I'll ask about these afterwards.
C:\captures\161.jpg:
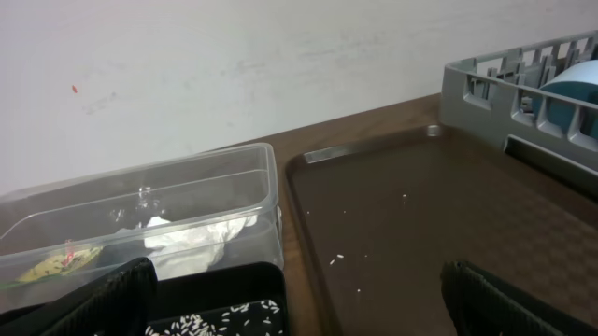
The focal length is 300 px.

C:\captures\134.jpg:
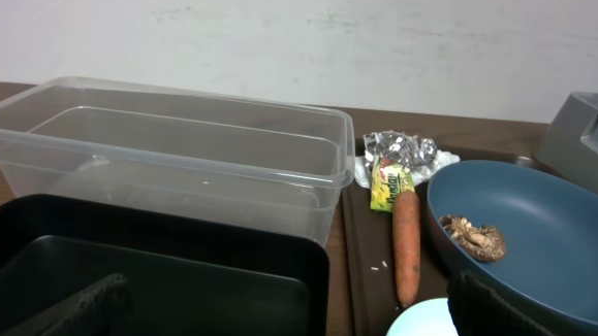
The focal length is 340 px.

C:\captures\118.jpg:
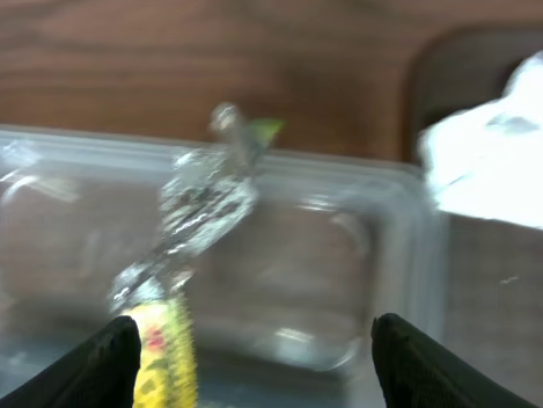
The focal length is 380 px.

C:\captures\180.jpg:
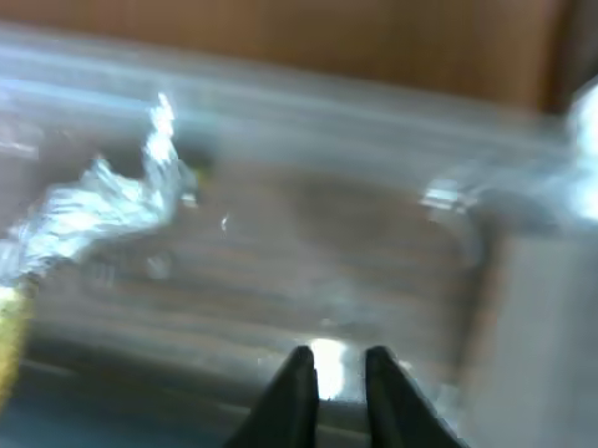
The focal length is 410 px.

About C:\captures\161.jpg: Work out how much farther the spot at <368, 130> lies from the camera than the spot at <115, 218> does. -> 199 millimeters.
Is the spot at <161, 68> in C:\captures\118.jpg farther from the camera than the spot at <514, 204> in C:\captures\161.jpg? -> Nope.
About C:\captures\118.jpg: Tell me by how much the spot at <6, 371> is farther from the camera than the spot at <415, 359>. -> 199 millimeters.
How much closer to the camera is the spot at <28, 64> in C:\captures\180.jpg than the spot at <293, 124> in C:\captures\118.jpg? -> 55 millimeters.
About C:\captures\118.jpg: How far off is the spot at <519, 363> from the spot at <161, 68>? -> 312 millimeters.
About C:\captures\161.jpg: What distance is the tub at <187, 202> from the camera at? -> 383 millimeters.
